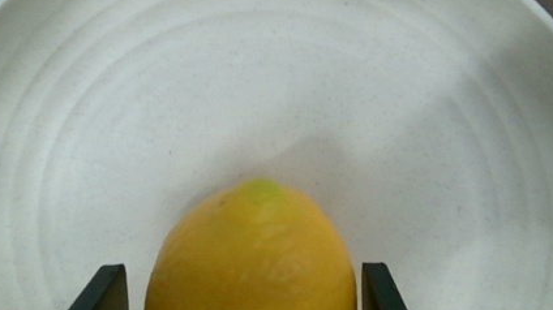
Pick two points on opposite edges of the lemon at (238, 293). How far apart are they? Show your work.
Physical span ≈ 5.8 cm
Edges: (148, 293), (355, 293)
Apparent span = 355 − 148 = 207 px
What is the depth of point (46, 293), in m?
0.180
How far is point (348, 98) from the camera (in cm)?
17.0
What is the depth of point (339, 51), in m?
0.167
